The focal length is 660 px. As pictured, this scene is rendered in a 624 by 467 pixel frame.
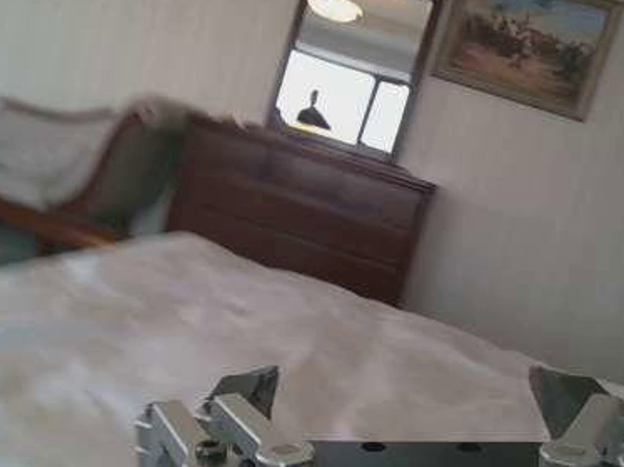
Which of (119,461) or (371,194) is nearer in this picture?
(119,461)

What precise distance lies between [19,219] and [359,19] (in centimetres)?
217.4

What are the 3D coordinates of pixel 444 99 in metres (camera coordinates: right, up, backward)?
(0.675, 0.684, -3.274)

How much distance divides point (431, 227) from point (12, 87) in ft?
7.789

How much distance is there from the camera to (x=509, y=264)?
3288 mm

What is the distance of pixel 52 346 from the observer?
0.771 metres

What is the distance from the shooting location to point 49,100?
143.45 inches

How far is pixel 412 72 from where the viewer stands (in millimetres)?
3257

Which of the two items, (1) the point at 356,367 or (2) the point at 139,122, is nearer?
(1) the point at 356,367

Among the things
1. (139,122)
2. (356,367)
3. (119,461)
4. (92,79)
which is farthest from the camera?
(92,79)

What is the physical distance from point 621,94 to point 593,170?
1.320 ft

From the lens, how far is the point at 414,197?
2872mm

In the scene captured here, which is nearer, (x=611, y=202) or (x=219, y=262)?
(x=219, y=262)

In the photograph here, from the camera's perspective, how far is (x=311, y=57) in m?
3.341

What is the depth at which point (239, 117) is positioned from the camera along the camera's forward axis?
11.384ft

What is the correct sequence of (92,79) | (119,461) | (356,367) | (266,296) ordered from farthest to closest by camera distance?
(92,79) > (266,296) > (356,367) > (119,461)

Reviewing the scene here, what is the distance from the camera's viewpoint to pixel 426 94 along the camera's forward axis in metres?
3.289

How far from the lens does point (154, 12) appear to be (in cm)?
349.9

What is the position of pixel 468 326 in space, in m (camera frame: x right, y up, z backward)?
(0.813, -0.481, -3.343)

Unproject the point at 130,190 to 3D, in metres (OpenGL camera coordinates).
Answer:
(-0.840, 0.200, -3.150)

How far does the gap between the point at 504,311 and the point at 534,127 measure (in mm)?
953

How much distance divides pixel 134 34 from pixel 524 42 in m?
2.023

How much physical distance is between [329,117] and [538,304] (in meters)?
1.442
